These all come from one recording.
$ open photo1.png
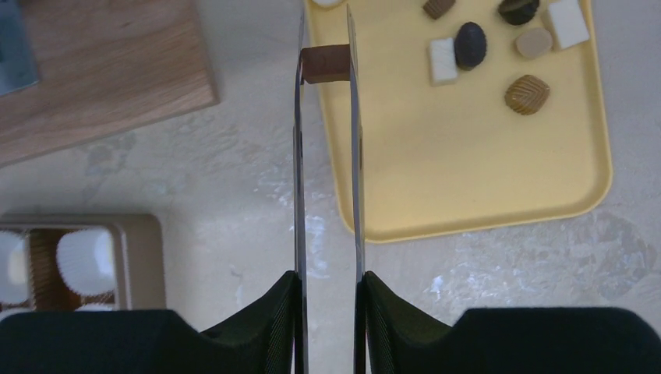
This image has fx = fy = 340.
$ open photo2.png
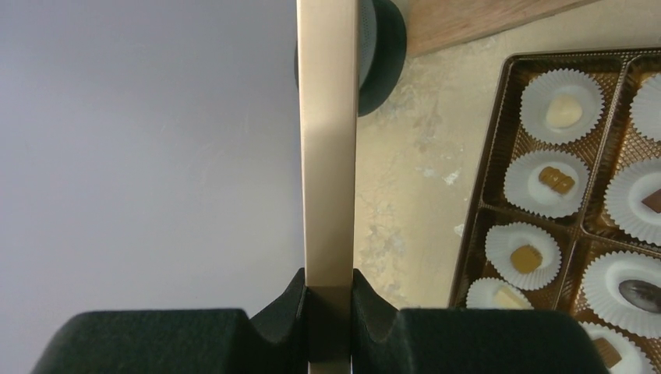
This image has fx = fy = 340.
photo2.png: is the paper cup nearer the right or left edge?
right
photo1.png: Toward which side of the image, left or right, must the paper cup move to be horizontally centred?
right
